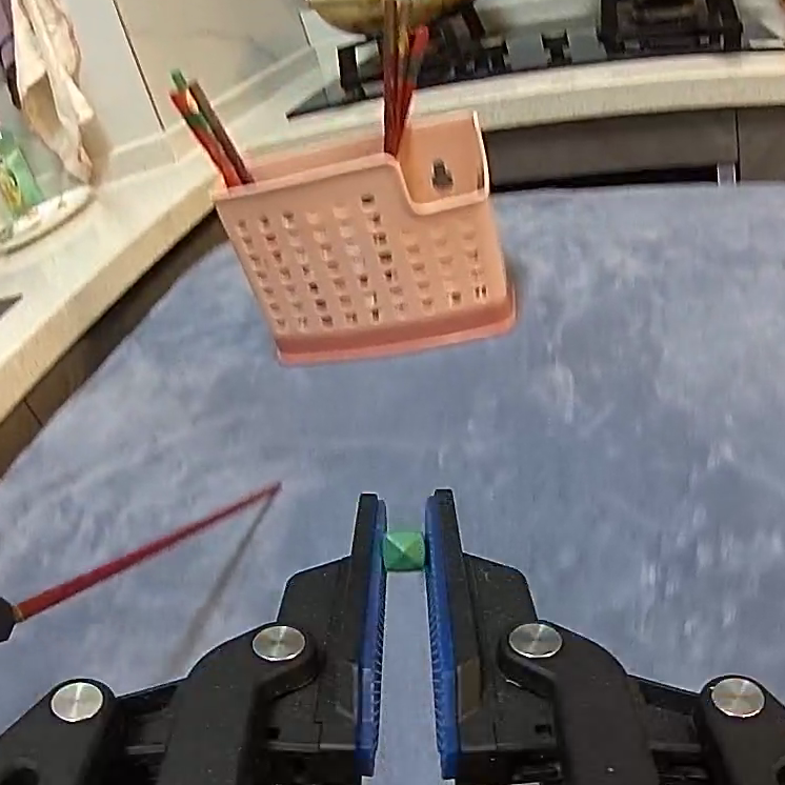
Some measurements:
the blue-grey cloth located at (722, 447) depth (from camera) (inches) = 13
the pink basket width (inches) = 7
